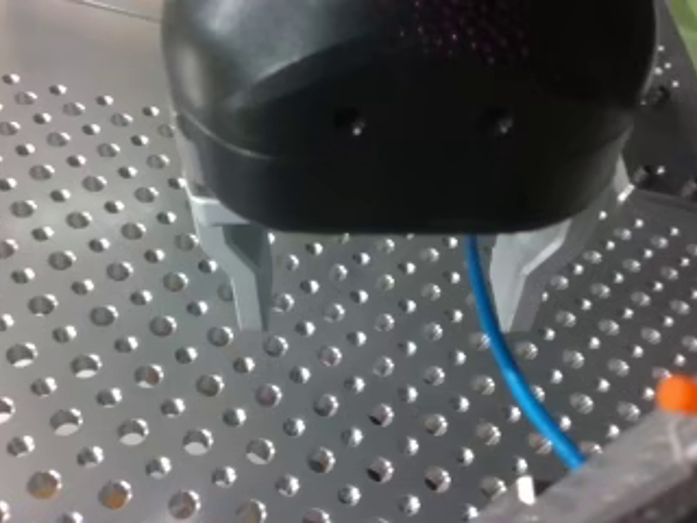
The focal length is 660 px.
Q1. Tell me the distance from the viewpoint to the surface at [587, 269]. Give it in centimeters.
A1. about 30.5 centimeters

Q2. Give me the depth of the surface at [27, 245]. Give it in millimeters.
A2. about 238 millimeters

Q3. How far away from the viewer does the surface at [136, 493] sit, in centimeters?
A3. about 19.4 centimeters

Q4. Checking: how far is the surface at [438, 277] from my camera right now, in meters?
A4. about 0.278 meters

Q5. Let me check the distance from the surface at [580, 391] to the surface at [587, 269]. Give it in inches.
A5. about 2.7 inches

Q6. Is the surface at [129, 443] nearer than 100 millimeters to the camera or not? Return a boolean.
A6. false

